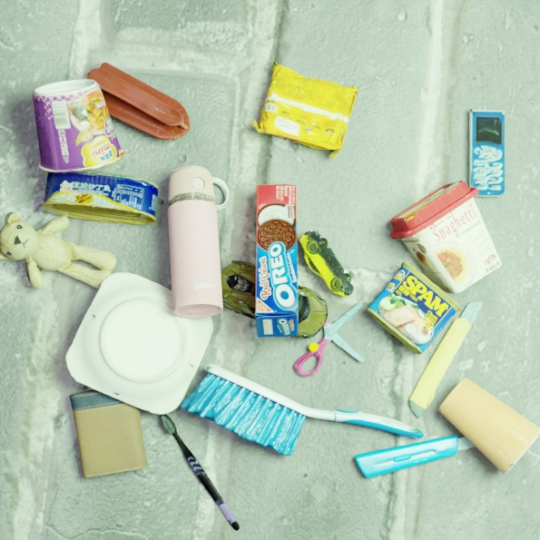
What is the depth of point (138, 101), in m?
1.093
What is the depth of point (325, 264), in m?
1.119
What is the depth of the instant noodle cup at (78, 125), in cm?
108.1
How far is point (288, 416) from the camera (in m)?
1.085
